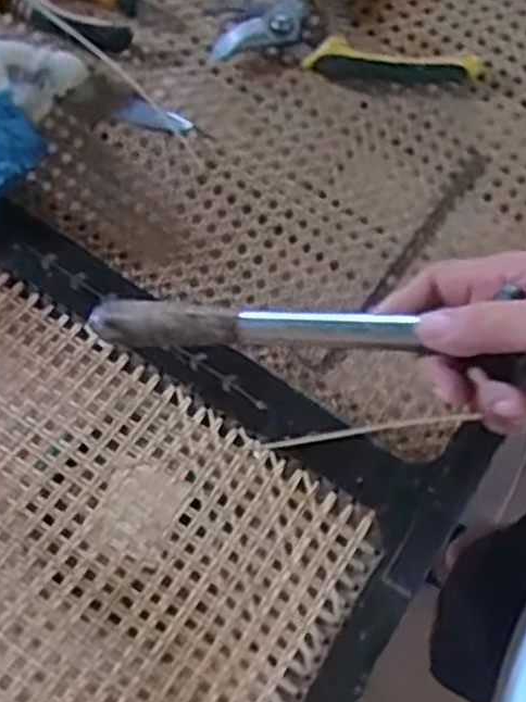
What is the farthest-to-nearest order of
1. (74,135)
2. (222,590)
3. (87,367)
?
1. (74,135)
2. (87,367)
3. (222,590)

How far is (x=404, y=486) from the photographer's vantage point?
53.7cm

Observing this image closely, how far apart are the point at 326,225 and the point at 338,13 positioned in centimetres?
16.1

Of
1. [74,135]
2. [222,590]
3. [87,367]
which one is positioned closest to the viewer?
[222,590]

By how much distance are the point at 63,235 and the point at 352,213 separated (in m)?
0.200

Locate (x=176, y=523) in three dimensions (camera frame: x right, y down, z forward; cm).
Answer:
(-5.3, 10.5, 50.4)

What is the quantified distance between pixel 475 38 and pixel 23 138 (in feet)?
1.079

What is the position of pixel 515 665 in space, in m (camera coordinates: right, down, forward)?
(0.165, 0.206, 0.541)

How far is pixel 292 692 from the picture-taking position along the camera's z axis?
47.4 centimetres

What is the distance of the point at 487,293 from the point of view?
0.419 metres

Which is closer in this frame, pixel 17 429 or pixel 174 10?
pixel 17 429

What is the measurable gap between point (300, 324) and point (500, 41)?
0.304m

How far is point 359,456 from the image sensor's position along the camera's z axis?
0.541 m

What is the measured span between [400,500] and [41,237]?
0.301 metres

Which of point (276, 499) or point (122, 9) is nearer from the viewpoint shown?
point (276, 499)

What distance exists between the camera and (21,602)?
1.467 ft

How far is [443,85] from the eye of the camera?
1.932 ft

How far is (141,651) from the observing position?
45.3cm

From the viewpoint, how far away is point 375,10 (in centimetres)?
61.1

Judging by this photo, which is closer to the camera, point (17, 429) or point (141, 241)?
point (17, 429)

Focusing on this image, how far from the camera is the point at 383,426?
1.779 feet

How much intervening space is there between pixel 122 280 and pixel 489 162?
27.0 centimetres

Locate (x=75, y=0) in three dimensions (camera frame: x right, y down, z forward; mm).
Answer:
(-136, -255, 607)
